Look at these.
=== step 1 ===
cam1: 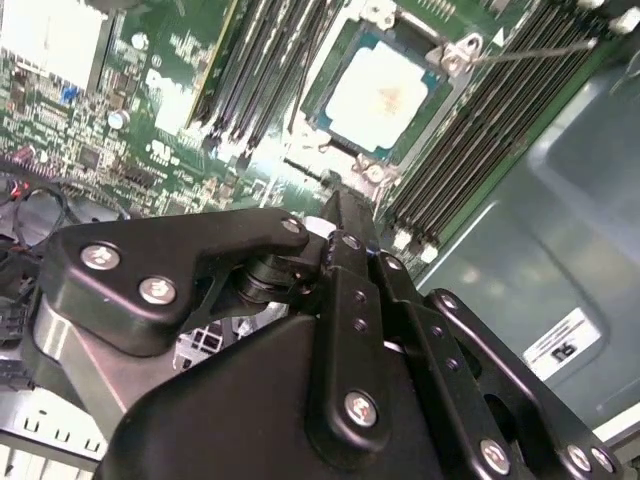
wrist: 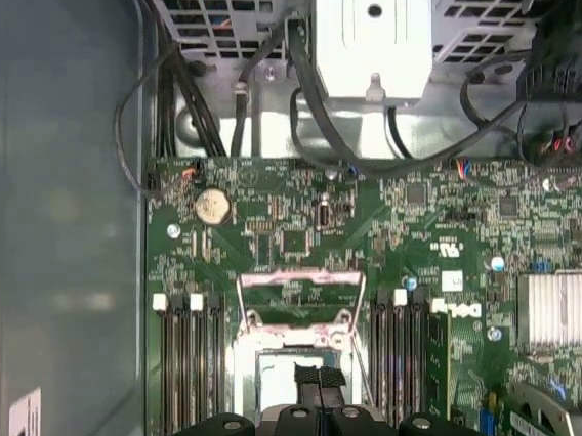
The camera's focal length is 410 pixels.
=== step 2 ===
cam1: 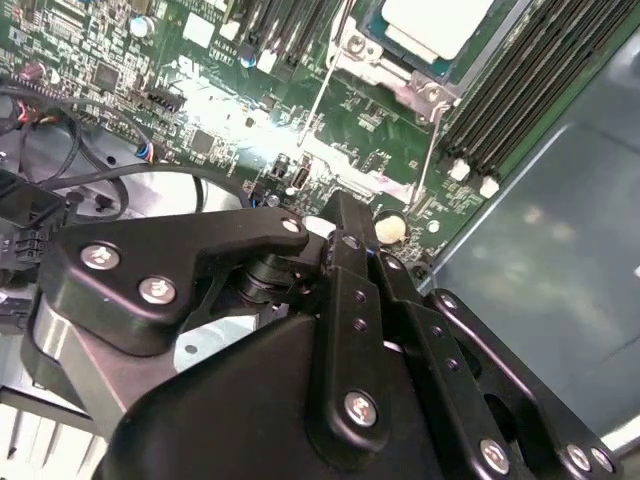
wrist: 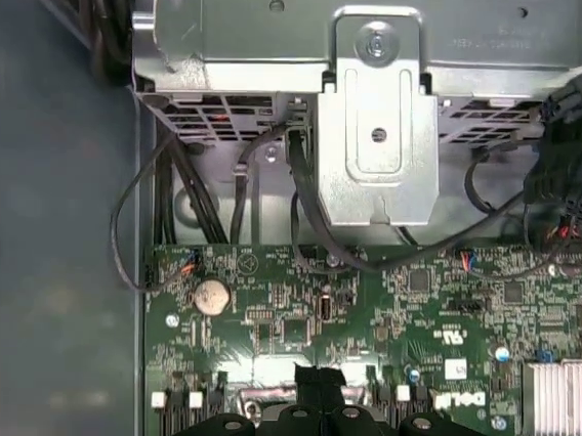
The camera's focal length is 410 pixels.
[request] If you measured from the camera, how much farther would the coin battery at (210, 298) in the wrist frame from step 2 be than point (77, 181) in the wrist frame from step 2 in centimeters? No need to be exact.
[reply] Approx. 7 centimeters.
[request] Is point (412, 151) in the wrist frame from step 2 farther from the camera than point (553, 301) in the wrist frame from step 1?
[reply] Nope.
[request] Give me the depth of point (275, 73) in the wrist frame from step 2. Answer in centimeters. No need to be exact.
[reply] Approx. 17 centimeters.
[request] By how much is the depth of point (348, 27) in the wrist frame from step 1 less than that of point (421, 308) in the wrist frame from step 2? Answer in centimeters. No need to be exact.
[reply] 7 centimeters.
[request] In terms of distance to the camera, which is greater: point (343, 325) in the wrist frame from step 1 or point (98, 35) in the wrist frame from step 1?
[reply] Point (343, 325) in the wrist frame from step 1.
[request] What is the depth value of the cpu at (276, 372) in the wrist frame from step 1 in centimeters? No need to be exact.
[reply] Approx. 24 centimeters.
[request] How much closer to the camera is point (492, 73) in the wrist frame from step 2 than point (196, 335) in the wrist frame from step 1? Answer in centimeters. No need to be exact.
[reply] 7 centimeters.
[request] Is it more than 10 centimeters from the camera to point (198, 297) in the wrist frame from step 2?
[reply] Yep.
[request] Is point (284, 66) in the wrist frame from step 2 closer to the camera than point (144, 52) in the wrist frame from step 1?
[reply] Yep.
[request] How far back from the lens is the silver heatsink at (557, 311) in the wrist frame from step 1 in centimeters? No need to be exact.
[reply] Approx. 24 centimeters.
